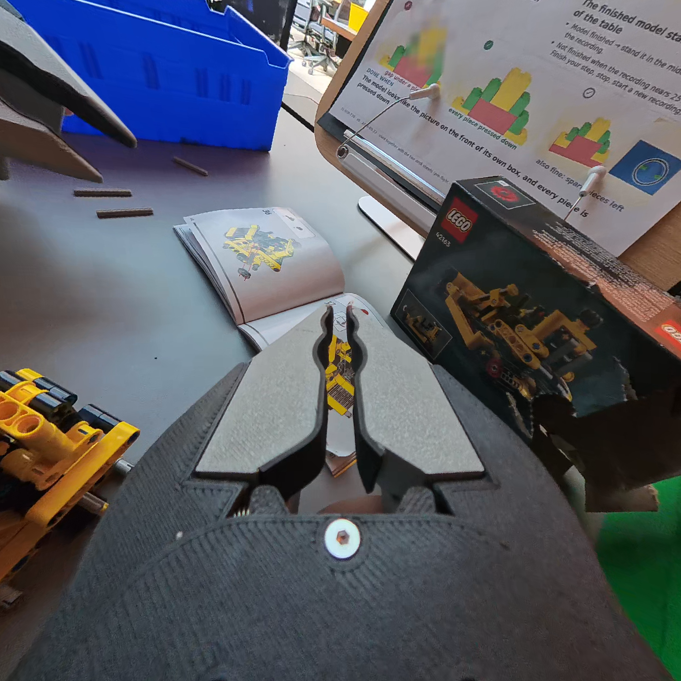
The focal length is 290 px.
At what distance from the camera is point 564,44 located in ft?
0.68

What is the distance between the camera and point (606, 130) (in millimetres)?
202

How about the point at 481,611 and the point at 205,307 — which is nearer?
the point at 481,611

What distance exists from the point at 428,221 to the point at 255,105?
0.26 m

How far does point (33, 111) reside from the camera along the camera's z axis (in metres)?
0.17

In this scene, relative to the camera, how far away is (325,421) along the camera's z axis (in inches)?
3.14

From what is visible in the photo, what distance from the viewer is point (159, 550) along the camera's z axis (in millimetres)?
52

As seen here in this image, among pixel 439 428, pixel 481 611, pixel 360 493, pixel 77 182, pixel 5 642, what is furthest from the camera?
pixel 77 182

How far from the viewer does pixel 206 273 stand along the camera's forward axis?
0.730ft

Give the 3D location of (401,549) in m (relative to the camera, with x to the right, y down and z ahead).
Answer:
(0.010, 0.035, 0.049)

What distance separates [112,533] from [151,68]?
0.38 metres

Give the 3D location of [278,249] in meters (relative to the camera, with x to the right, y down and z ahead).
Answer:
(-0.051, -0.074, 0.241)

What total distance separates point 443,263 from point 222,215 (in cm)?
18.9

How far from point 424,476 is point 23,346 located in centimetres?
21.5

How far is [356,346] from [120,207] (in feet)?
0.88

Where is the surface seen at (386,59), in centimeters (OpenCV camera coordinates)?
(4.2, -25.9, 26.8)

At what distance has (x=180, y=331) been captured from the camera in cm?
19.4

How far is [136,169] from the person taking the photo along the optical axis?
287 millimetres

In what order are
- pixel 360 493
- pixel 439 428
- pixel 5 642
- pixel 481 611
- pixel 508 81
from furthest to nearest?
pixel 508 81 > pixel 360 493 > pixel 5 642 > pixel 439 428 > pixel 481 611

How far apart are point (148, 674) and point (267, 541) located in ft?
0.06

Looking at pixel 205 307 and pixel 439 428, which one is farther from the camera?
pixel 205 307

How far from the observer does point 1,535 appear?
10.9 cm

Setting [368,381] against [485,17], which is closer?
[368,381]
